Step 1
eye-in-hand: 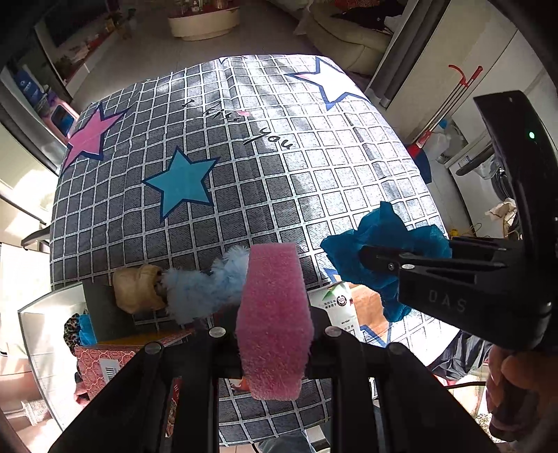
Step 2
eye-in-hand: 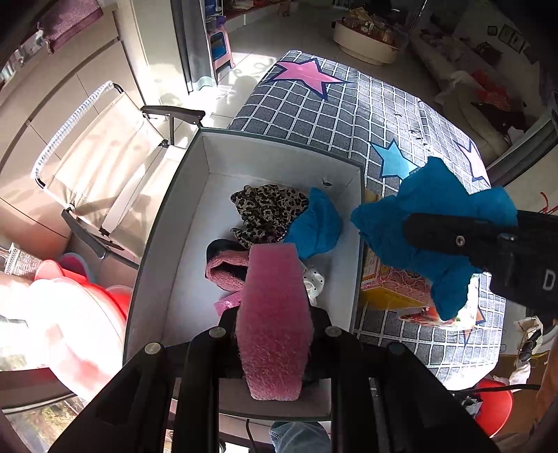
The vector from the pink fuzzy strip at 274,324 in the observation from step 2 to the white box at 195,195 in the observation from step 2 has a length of 9.9 inches.
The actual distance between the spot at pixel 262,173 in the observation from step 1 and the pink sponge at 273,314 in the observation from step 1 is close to 11.2 inches.
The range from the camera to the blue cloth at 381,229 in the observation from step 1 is 5.9 inches.
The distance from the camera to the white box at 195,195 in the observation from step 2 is 10.9 inches.
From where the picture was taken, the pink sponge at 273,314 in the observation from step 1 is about 2.8 inches away.
